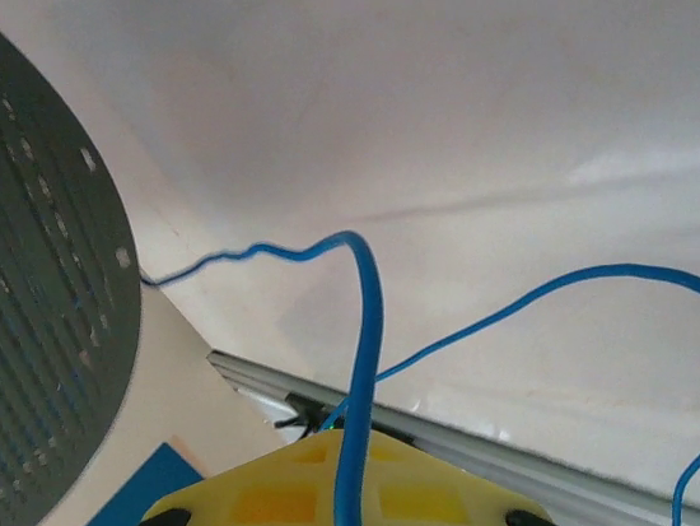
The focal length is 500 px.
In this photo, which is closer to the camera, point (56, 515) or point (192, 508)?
point (192, 508)

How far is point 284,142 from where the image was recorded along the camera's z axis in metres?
0.259

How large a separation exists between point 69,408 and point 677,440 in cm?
24.9

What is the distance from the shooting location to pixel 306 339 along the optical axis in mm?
436

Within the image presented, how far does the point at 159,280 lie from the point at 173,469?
0.982 feet

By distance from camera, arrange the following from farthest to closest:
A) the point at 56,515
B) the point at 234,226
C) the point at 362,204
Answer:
the point at 56,515 → the point at 234,226 → the point at 362,204

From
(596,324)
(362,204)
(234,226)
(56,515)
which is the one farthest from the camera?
(56,515)

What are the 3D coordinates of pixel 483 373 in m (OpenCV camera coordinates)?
(0.078, 0.065, 0.292)

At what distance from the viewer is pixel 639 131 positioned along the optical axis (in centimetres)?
14.7

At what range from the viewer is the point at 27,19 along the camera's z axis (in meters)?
0.350

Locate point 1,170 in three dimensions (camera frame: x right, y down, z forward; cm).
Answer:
(-8.2, -2.2, 11.6)

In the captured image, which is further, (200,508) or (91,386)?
(91,386)

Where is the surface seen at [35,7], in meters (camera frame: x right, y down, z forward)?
(-0.210, -0.170, 0.330)

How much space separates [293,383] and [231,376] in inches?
8.34

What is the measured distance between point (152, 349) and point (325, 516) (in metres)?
0.707

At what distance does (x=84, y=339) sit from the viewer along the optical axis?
0.465 ft

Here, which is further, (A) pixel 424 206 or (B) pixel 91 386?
(A) pixel 424 206

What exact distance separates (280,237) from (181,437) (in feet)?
1.720

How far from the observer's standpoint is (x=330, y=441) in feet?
0.273

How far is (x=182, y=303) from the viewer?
630 millimetres

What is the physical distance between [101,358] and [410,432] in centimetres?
30.5

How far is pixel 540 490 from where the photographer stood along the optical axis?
349mm

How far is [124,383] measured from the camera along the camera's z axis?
0.512ft
